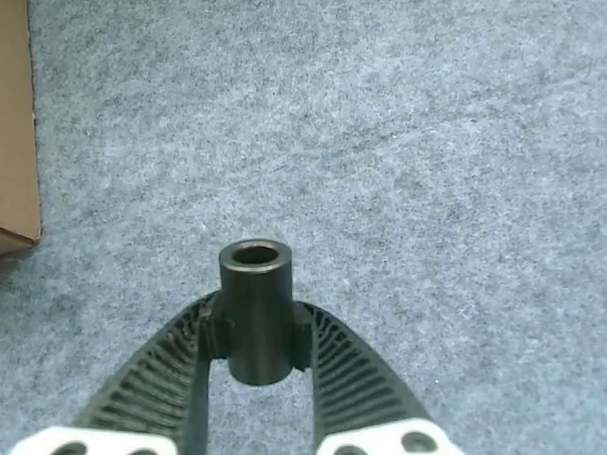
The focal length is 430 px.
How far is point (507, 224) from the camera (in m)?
0.164
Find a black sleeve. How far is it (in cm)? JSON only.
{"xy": [257, 307], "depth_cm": 10.6}
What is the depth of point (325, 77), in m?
0.194
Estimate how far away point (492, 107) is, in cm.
17.9
